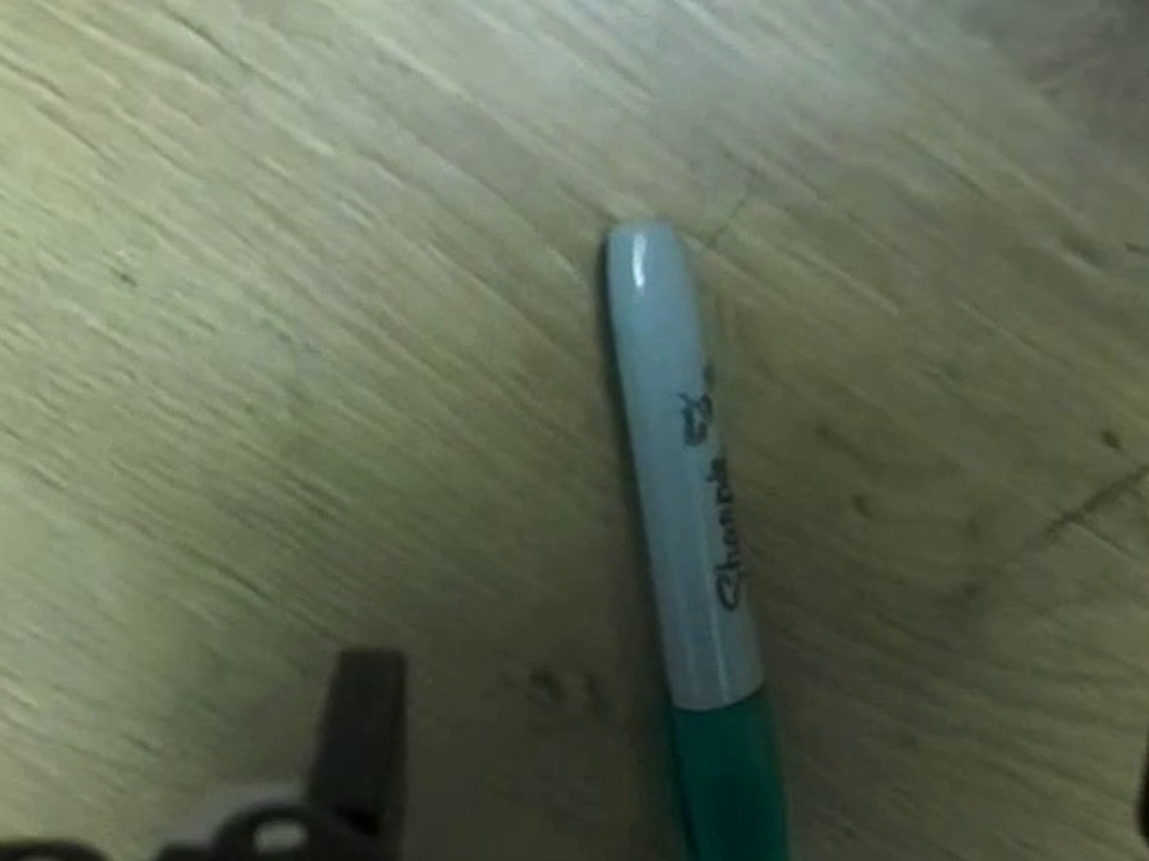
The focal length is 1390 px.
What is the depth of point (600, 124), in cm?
24.3
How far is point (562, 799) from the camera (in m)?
0.281
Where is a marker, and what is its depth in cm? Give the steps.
Position in the image: (727, 761)
Endpoints: (652, 589), (744, 573)
Apparent span = √((744 - 652)² + (589 - 573)²) = 93 px
Actual span ≈ 1.7 cm
Depth = focal length · actual span / apparent span = 1390 · 1.7 / 93 = 25.4 cm
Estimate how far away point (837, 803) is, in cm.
27.9
